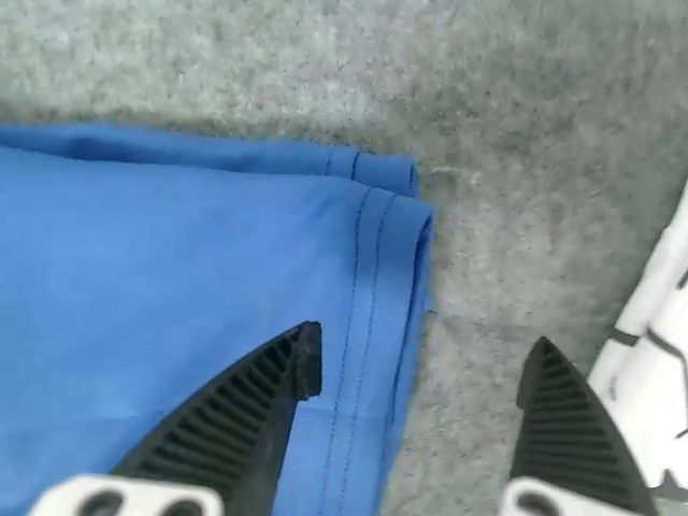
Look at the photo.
Q: please estimate depth for point 418,294
Reply in plain English.
A: Maybe 0.163 meters.
Q: Am I right that point 610,478 is closer to the camera than point 401,36, or not?
A: Yep.
Q: What's the camera's distance to point 329,443? Reply in plain English.
A: The camera is 0.183 meters from point 329,443.
Q: how far is it point 409,317 to point 401,36
Reply in plain English.
A: I'd say 0.092 meters.
